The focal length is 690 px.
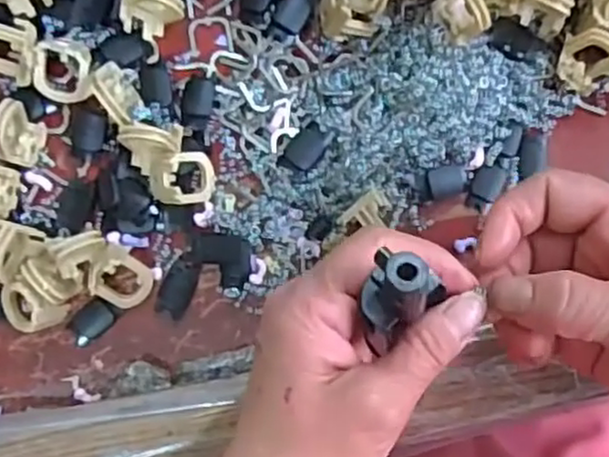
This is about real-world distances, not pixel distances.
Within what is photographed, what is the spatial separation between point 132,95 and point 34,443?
0.153 m

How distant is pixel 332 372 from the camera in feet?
0.707

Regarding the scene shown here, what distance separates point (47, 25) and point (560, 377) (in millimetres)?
266

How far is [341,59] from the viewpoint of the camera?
31.6 centimetres

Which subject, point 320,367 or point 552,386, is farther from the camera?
point 552,386

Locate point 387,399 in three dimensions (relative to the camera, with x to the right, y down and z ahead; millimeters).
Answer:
(26, 53, 207)

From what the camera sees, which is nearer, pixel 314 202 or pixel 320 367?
pixel 320 367

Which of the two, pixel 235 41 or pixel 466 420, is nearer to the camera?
pixel 466 420

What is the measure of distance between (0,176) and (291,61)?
13.1cm

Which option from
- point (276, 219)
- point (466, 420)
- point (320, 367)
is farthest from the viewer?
point (276, 219)

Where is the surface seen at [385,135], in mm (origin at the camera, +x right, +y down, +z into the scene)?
(36, -39, 302)

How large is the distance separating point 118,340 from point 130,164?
0.250 ft

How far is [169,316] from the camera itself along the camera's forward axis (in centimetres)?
30.8

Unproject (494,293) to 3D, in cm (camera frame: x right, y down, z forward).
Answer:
(6.3, 2.1, 22.1)

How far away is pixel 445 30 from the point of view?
0.297 metres

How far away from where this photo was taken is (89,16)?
32.2cm

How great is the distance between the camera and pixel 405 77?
301 millimetres

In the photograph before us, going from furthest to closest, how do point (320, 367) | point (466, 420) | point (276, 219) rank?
point (276, 219) → point (466, 420) → point (320, 367)

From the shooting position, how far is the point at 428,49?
29.9 centimetres

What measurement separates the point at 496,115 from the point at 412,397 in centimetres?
14.7

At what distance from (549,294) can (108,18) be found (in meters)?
0.222

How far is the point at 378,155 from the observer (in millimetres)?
301

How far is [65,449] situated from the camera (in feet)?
0.944
